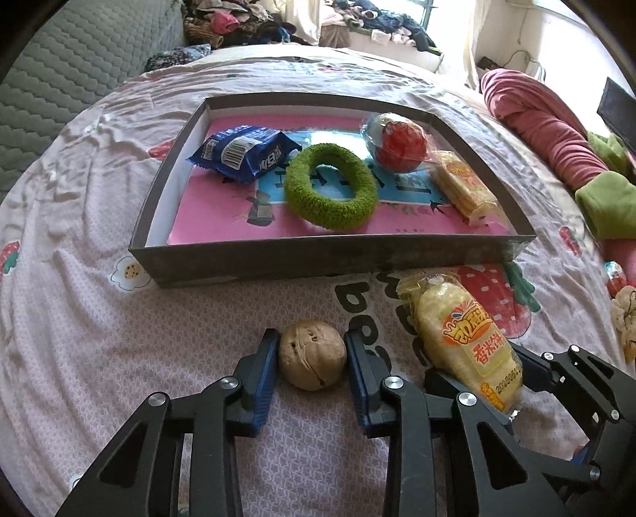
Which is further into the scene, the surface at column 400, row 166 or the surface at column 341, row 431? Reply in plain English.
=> The surface at column 400, row 166 sits farther back.
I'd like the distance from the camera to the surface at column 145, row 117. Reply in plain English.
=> Maybe 24.4 cm.
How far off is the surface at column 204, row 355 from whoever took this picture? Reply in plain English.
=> Looks like 10.9 cm.
